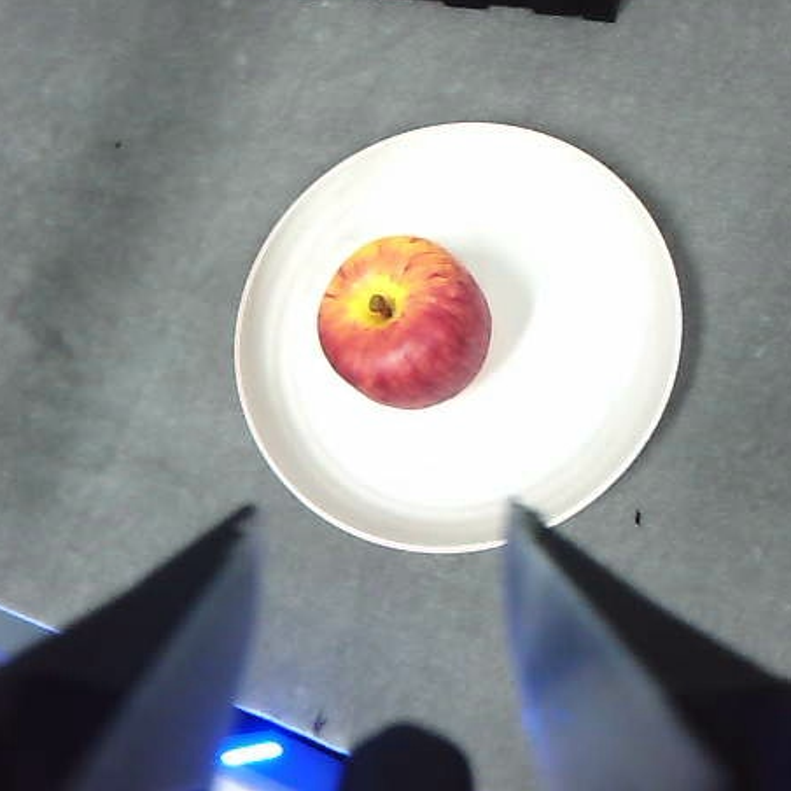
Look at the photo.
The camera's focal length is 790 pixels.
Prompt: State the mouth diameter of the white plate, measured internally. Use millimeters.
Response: 188

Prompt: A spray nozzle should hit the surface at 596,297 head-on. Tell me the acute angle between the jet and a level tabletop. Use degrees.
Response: 66

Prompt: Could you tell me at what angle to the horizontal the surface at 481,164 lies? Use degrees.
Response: 35

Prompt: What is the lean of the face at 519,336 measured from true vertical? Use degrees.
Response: 88

